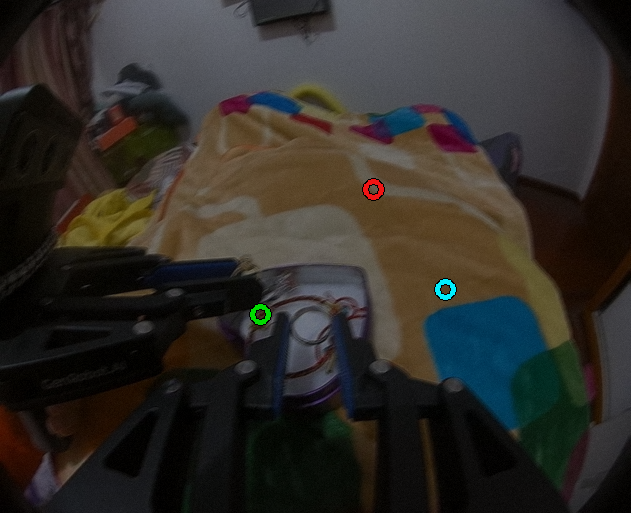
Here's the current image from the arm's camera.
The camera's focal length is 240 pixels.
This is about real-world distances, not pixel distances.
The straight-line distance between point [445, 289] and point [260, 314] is 138 mm.
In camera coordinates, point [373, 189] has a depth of 248 mm.
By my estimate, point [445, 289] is 164 mm from the camera.
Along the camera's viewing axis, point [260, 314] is 159 mm out.
